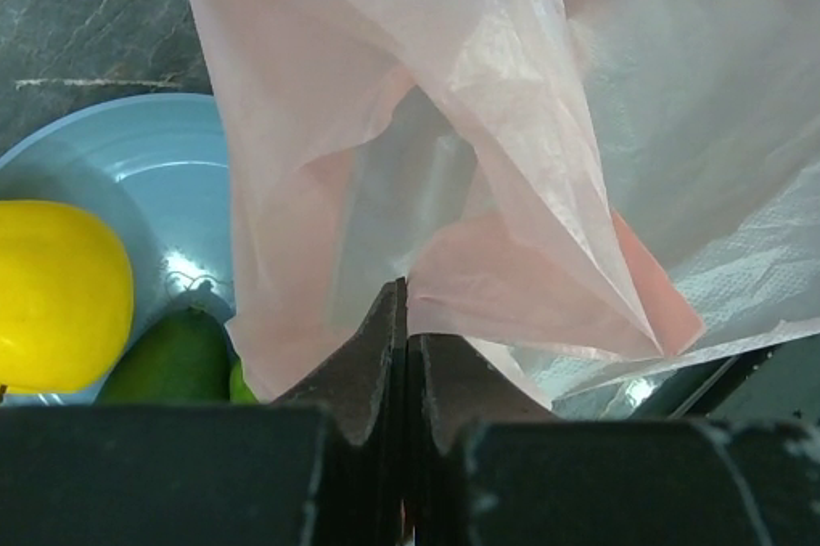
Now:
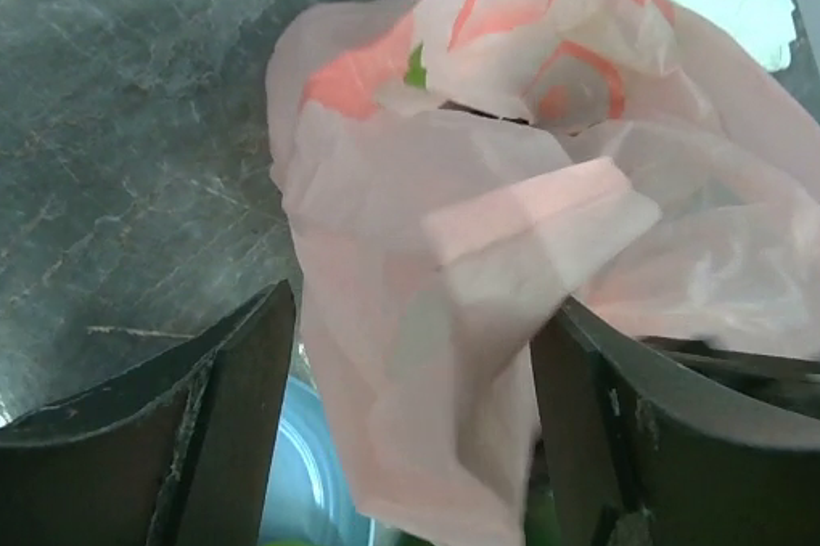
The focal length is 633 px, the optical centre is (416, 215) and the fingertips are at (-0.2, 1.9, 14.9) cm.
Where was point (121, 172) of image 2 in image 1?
out of view
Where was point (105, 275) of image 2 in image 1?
[19, 16]
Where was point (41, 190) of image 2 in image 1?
out of view
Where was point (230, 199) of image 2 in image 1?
out of view
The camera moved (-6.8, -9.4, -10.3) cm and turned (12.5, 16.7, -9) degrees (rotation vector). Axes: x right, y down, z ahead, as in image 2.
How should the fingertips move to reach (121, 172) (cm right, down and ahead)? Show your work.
In image 1: out of view, so can't triangulate
Depth ~ 33.3 cm
Right of the camera = (x - centre x) * depth / focal length = (121 - 416) * 33.3 / 633 = -15.5 cm
Down from the camera = (y - centre y) * depth / focal length = (172 - 215) * 33.3 / 633 = -2.3 cm
From the fingertips = (right, down, depth) - fingertips = (-15.5, -2.3, 33.3) - (-0.2, 1.9, 14.9) = (-15.3, -4.2, 18.4) cm
Between the fingers? no
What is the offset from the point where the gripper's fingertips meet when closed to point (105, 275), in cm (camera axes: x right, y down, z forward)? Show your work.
In image 1: (19, 16)
Lens distortion: small
Corrected for the turn = (19, 16) rotated by (-12.5, -16.7, 9) degrees = (-228, 43)
Parallax in x = -228 - 105 = -333 px
Pixels from centre = -228 - 416 = -644 px
Depth = (focal length * move right - pixels from centre * move ahead) / parallax = (633 * (-6.8) - (-644) * (-10.3)) / (-333) = (-4304.4 - 6633.2) / (-333) = -10937.6 / (-333) = 32.8 cm
Right of the camera = (x - centre x) * depth / focal length = (105 - 416) * 32.8 / 633 = -16.1 cm
Down from the camera = (y - centre y) * depth / focal length = (275 - 215) * 32.8 / 633 = 3.1 cm
From the fingertips = (right, down, depth) - fingertips = (-16.1, 3.1, 32.8) - (-0.2, 1.9, 14.9) = (-15.9, 1.2, 17.9) cm
Between the fingers? no
